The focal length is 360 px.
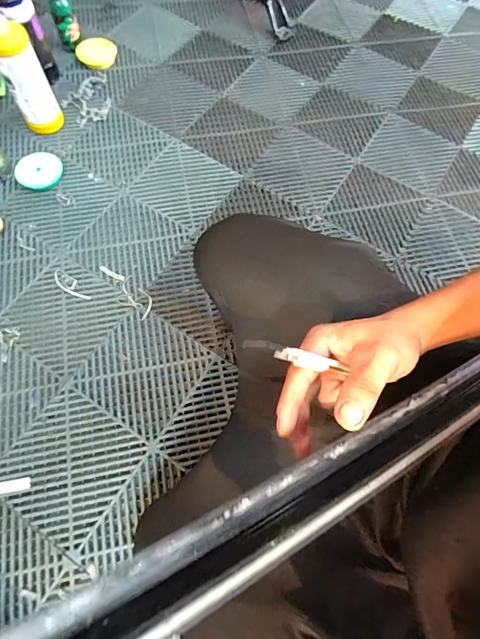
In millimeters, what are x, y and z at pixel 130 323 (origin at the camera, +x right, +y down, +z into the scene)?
(-214, 8, 710)

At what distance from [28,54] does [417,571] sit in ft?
3.411

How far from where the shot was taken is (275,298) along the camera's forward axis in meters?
0.396

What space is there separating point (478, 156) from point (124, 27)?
3.264ft

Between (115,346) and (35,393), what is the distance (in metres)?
0.159

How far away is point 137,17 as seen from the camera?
1.025 meters

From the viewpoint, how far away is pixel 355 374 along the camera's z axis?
25.9cm

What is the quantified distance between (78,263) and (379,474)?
2.272 feet

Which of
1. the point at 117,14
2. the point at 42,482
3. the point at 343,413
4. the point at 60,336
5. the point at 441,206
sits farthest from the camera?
the point at 117,14

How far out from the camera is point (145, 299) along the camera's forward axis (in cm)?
73.1

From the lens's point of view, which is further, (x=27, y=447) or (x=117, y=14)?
(x=117, y=14)

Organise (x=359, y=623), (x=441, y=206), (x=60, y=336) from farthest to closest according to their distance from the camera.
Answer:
(x=441, y=206) > (x=60, y=336) > (x=359, y=623)

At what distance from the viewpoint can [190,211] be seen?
814 mm

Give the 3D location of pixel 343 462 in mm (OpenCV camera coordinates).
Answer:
(72, 99, 253)

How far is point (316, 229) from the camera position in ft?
2.679

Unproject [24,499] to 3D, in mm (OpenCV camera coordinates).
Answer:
(-349, 293, 590)

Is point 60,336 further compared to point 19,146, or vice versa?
point 19,146

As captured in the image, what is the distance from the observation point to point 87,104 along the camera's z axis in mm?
905

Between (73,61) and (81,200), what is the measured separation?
43.3cm

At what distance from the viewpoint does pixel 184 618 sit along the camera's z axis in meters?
0.192

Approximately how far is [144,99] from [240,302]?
777mm

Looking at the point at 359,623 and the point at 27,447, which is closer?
the point at 359,623

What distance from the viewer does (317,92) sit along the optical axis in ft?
3.145
